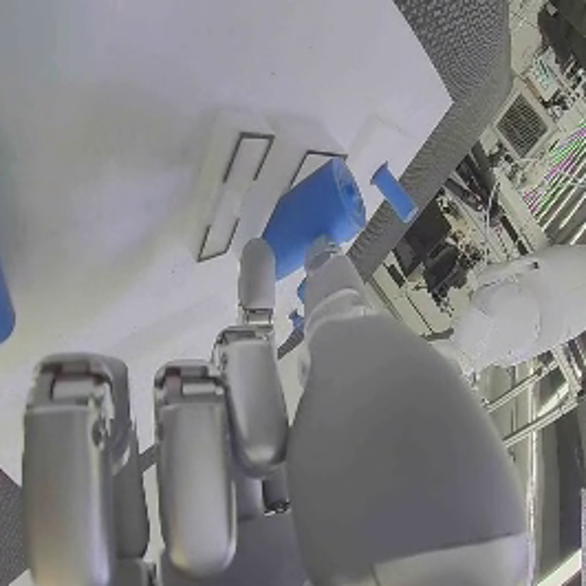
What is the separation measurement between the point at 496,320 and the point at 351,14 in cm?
32.3

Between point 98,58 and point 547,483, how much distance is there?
3347 millimetres

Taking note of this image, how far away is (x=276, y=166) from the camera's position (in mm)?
123

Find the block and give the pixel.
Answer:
[313, 216]

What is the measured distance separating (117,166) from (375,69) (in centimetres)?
13.3

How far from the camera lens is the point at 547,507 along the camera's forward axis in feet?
5.70

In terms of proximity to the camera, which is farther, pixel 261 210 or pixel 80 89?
pixel 261 210

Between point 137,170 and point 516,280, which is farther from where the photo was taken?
point 516,280

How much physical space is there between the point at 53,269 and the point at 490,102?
546 millimetres

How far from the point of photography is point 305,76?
116 millimetres

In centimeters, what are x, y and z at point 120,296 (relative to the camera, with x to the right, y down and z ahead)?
(-8.0, 0.0, 12.4)

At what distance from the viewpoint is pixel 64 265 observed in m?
0.09

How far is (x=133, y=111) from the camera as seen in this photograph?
0.250 feet

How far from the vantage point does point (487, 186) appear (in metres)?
0.65

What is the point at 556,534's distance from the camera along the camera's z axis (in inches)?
61.05

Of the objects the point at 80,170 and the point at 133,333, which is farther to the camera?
the point at 133,333

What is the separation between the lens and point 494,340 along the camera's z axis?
1.010 feet

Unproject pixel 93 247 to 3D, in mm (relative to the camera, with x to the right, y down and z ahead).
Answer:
(-73, -15, 96)
